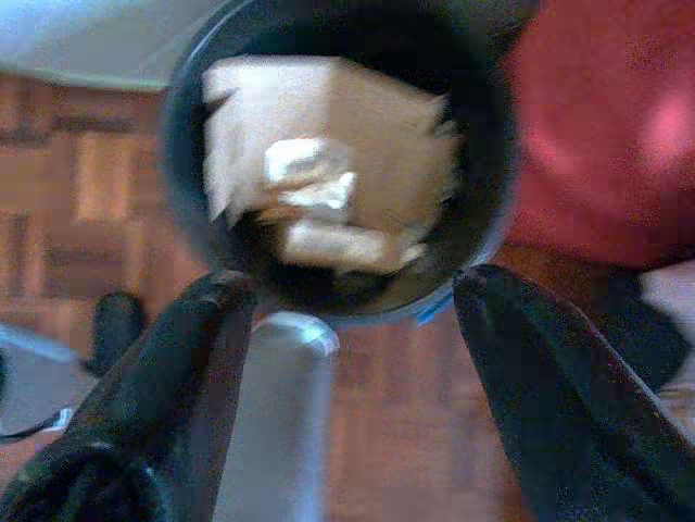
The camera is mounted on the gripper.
Prompt: distance the spot at x=161, y=239 and the parquet floor at x=77, y=195
A) 64.1 centimeters B) 30.5 centimeters C) 134.5 centimeters D) 14.5 centimeters
Response: D) 14.5 centimeters

Prompt: I'm trying to figure out if the round black bin at x=326, y=162 or the parquet floor at x=77, y=195 is closer to the camera. Which?
A) the parquet floor B) the round black bin
Response: B) the round black bin

Prompt: I'm wondering how far the spot at x=28, y=111 is from the round black bin at x=326, y=162.
A) 51.3 centimeters B) 26.4 centimeters
Response: A) 51.3 centimeters

